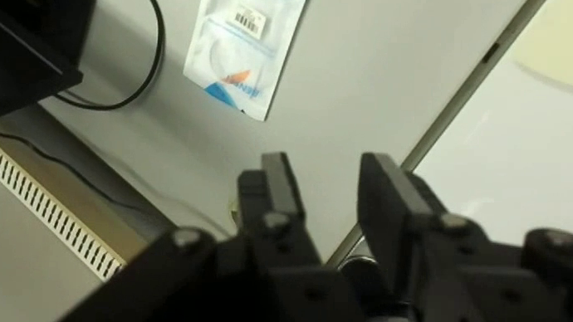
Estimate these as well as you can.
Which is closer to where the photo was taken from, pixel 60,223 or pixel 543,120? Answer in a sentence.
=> Between pixel 543,120 and pixel 60,223, the nearer to the camera turns out to be pixel 543,120.
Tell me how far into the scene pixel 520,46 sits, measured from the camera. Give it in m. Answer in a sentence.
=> The photo places pixel 520,46 at a depth of 0.456 m.
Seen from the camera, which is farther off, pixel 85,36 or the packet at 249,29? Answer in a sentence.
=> Out of pixel 85,36 and the packet at 249,29, the one further from the camera is pixel 85,36.
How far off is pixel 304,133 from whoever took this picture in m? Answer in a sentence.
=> Pixel 304,133 sits 0.760 m from the camera.
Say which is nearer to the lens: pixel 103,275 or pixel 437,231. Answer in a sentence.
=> When pixel 103,275 and pixel 437,231 are compared by distance to the camera, the closer is pixel 437,231.
